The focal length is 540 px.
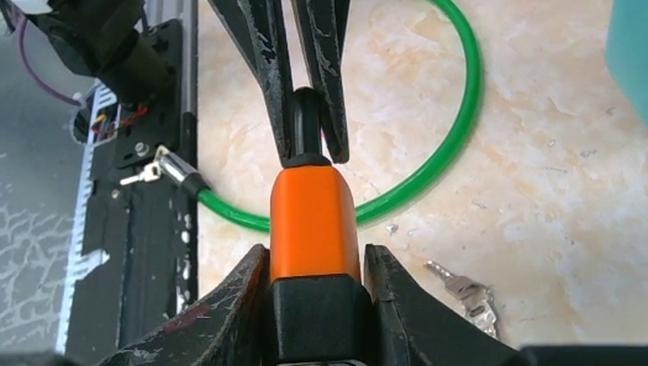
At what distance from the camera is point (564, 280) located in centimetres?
32.8

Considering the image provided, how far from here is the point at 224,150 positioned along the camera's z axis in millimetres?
501

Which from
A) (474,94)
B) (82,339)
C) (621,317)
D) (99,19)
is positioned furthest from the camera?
(99,19)

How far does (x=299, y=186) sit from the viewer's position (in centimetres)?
11.4

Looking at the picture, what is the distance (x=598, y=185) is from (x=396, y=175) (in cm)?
14.2

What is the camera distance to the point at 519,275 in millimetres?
340

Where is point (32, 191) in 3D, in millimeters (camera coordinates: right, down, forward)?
(-307, 9, 570)

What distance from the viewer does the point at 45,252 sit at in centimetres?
51.5

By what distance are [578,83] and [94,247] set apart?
1.422ft

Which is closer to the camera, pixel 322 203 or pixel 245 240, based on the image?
pixel 322 203

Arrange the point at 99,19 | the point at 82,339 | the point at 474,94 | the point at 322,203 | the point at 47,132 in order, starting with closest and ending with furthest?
the point at 322,203 < the point at 474,94 < the point at 82,339 < the point at 99,19 < the point at 47,132

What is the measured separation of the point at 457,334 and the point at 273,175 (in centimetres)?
38.6

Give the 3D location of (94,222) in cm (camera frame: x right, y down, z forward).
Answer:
(-21.7, 3.7, 51.0)

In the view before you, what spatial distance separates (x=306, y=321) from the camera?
0.099 meters

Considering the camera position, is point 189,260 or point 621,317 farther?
point 189,260

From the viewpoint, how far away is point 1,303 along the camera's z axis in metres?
0.501

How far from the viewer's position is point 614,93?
0.377 metres

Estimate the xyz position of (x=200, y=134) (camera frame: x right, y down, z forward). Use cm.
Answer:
(-12.0, -4.7, 52.5)

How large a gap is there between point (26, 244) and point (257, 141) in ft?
0.836

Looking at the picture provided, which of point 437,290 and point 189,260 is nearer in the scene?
point 437,290

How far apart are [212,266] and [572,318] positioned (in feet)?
0.885

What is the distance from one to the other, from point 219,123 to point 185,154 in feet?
0.143

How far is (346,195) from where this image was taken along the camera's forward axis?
0.385ft
